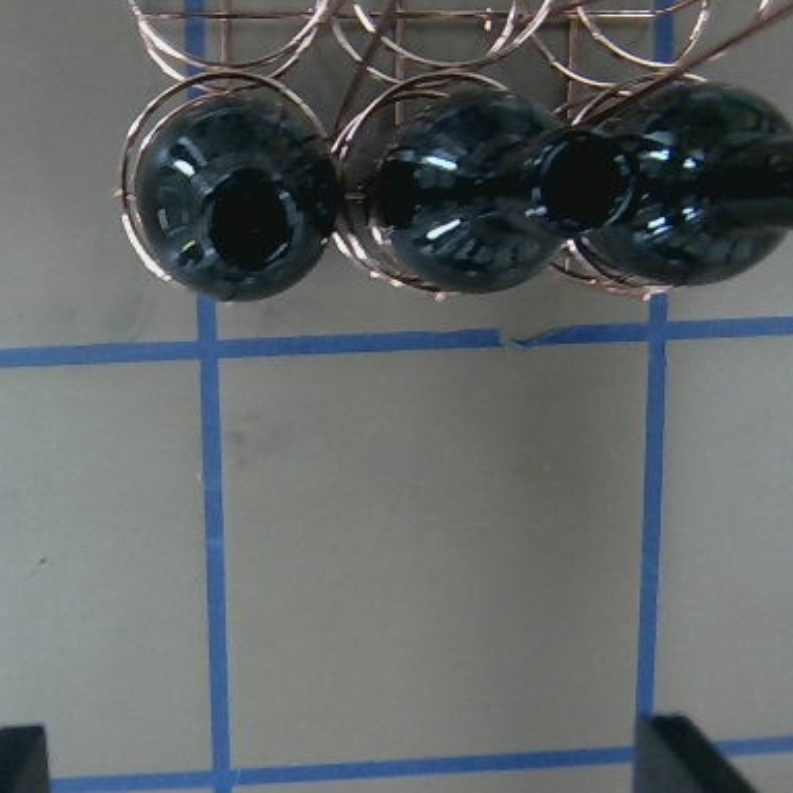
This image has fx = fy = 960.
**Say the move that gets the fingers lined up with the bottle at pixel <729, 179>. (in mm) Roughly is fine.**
134 mm to the right and 107 mm up.

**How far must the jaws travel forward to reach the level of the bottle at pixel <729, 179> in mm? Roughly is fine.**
155 mm.

